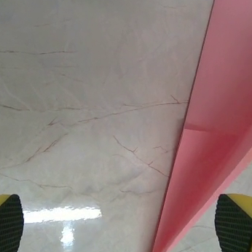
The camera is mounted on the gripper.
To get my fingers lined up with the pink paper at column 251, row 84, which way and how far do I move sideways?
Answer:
right: 9.4 centimeters
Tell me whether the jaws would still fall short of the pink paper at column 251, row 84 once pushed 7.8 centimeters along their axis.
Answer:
yes
